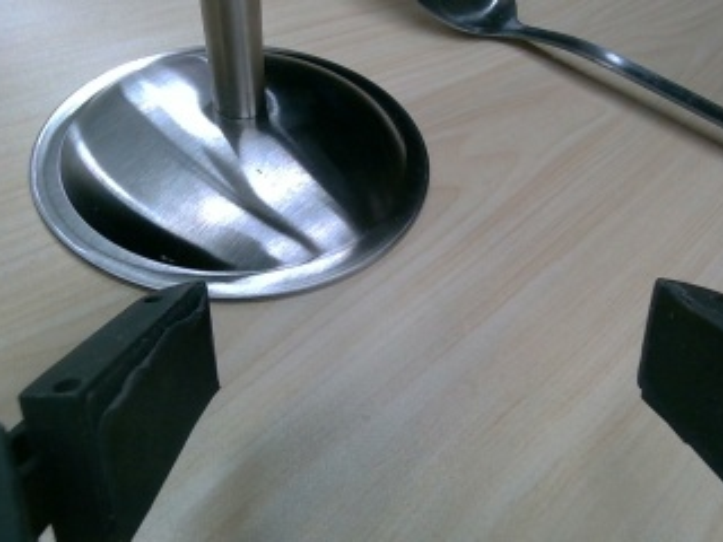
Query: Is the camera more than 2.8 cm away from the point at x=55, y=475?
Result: yes
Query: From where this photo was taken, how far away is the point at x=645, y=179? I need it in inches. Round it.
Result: about 9 in
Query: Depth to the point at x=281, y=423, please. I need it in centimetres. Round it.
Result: about 13 cm
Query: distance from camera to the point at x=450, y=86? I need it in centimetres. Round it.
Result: about 25 cm
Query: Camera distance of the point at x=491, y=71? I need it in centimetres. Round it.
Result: about 26 cm
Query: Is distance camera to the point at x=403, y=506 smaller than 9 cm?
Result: no
